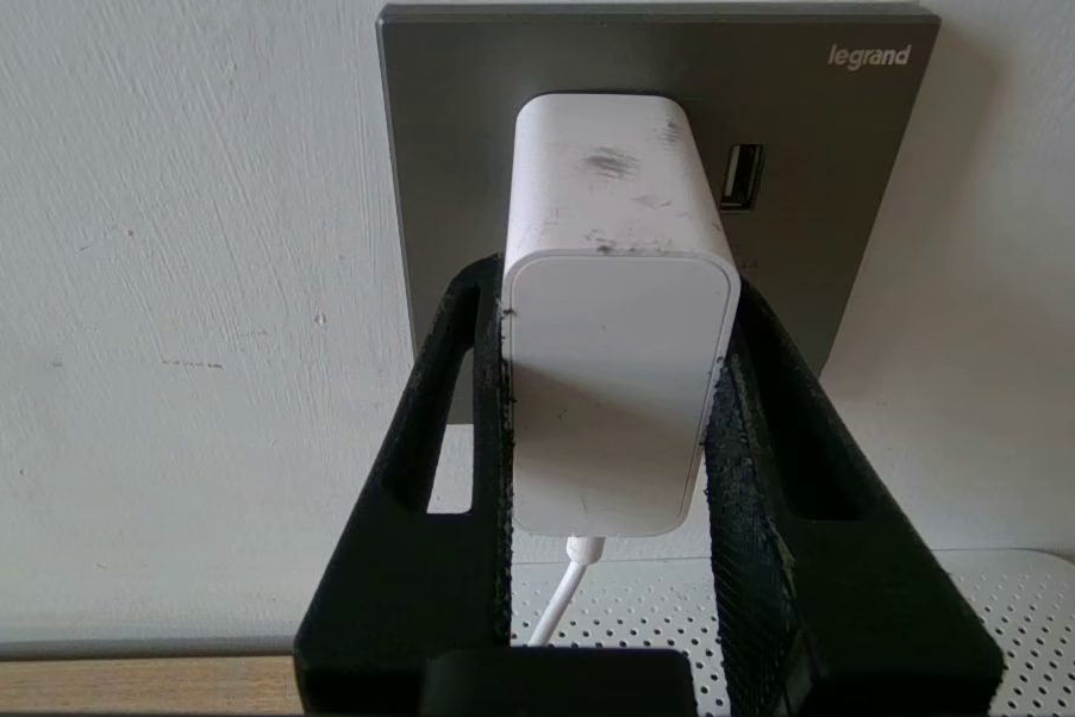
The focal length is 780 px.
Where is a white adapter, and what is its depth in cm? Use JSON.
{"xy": [618, 297], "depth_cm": 9.4}
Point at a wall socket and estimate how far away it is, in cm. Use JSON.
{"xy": [793, 76], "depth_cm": 12.1}
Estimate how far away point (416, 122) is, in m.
0.12
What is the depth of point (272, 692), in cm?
22.9
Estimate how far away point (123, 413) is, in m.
0.18
